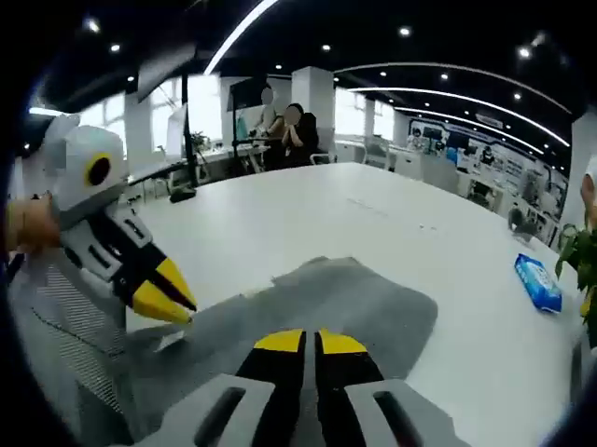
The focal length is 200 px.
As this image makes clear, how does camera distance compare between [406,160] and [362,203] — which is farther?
[406,160]

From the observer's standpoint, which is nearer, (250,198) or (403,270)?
(403,270)

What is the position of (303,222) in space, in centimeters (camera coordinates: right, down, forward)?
(-0.6, -3.5, 41.6)

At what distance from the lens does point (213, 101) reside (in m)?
2.912

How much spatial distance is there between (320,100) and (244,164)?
8.655 ft

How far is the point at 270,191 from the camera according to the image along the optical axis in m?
0.601

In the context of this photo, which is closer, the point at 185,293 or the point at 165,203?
the point at 185,293

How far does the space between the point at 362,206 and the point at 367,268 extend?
0.267m

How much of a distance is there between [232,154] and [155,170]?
5.133ft

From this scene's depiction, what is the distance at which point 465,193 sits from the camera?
3.041m

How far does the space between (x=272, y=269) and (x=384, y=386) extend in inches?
9.43

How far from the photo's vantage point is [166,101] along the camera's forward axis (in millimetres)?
2186

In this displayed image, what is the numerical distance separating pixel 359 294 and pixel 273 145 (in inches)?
94.49

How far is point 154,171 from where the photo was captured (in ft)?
1.849

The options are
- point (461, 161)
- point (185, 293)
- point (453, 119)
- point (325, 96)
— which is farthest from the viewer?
point (453, 119)

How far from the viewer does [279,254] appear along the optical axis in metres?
0.311

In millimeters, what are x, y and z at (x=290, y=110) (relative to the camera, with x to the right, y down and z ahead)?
(-185, -1484, 1915)

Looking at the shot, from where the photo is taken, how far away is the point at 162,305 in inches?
4.36

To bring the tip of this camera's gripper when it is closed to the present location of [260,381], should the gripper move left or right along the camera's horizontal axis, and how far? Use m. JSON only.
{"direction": "left", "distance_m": 0.028}

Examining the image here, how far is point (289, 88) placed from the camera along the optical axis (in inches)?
142.34

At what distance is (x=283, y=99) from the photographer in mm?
3673

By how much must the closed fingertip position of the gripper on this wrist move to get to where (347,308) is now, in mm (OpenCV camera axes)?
(37, 27, 92)

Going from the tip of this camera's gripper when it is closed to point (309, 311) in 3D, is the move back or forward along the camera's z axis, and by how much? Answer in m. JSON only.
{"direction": "forward", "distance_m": 0.088}

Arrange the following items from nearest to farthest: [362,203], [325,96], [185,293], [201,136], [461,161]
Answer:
[185,293]
[362,203]
[461,161]
[201,136]
[325,96]

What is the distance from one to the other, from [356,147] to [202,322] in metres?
3.194

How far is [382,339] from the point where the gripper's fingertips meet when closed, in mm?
100

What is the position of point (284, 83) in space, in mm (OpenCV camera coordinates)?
(-522, -3606, 3485)
